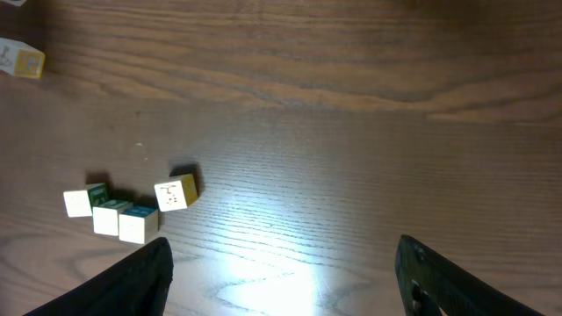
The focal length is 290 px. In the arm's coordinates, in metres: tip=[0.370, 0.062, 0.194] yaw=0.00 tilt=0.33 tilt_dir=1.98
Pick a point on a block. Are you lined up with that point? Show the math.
Block: at (82, 198)
Going straight down, the gripper lands at: (306, 166)
Offset right in the image ≈ -0.241 m
Offset up in the image ≈ -0.038 m
Image right, in the arm's axes = (cos(yaw), sin(yaw)) = (cos(0.00), sin(0.00)) = (1.000, 0.000)
Image up, in the arm's axes = (-sin(yaw), cos(yaw)) = (0.000, 1.000)
Move = offset right × image right + offset up × image up = -0.241 × (1.000, 0.000) + (-0.038) × (0.000, 1.000) = (-0.241, -0.038) m
Target = tip + move = (0.370, 0.062) + (-0.241, -0.038) = (0.129, 0.024) m
Distance to move = √((-0.241)² + (-0.038)²) = 0.244 m
Lined up (within 0.02 m)? 0.244 ≥ 0.02, so no
